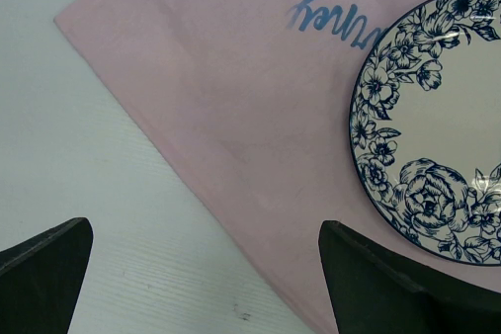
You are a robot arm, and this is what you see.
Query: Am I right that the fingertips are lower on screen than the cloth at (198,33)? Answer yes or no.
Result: Yes.
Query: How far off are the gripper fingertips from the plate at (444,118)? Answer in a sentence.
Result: Distance from the claw tips to the plate is estimated at 258 mm.
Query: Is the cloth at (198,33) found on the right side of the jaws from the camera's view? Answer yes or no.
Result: No.
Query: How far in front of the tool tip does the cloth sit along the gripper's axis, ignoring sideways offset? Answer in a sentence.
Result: Along the tool axis, the cloth sits beyond the tool tip by 220 mm.
